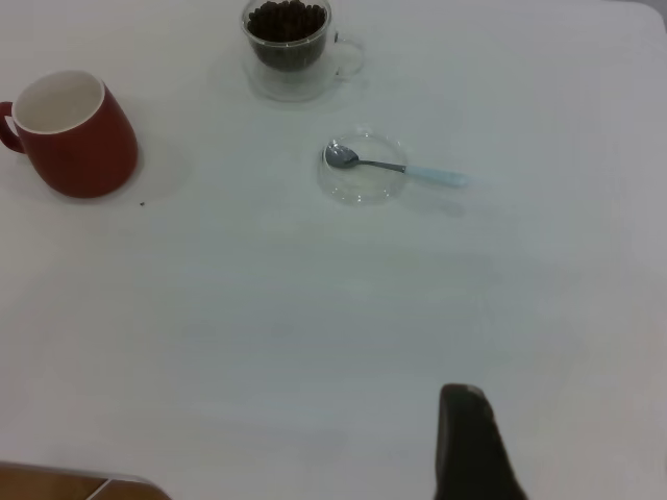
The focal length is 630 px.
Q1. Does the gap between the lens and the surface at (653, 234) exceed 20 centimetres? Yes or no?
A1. yes

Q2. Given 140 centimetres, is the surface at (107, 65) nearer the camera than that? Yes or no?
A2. yes

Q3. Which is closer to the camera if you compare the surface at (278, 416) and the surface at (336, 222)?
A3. the surface at (278, 416)

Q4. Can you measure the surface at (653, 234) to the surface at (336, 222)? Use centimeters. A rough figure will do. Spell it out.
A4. twenty-seven centimetres

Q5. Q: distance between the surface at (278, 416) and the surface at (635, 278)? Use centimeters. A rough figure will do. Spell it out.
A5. thirty-one centimetres

